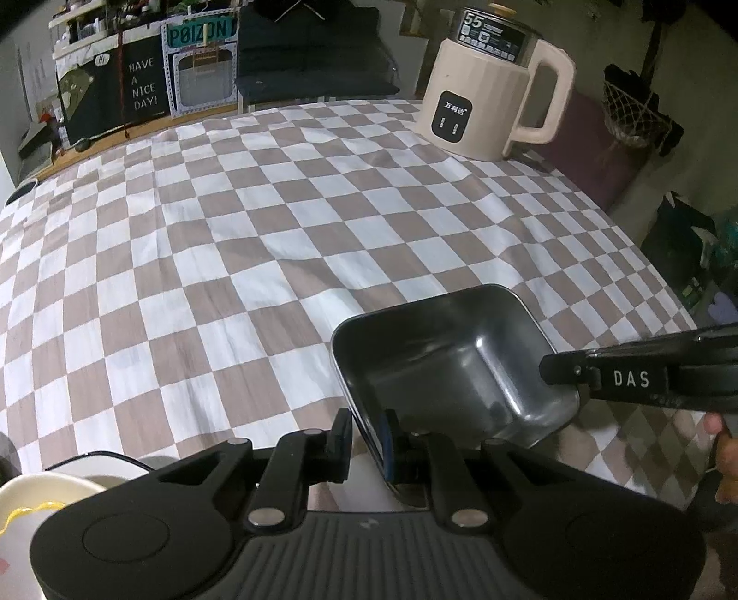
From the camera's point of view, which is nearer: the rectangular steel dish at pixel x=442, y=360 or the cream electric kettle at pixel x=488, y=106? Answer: rectangular steel dish
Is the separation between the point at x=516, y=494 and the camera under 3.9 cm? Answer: no
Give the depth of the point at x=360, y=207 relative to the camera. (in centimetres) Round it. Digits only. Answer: 32
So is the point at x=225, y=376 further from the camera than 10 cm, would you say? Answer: yes
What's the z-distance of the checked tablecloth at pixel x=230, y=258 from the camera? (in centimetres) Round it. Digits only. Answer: 26
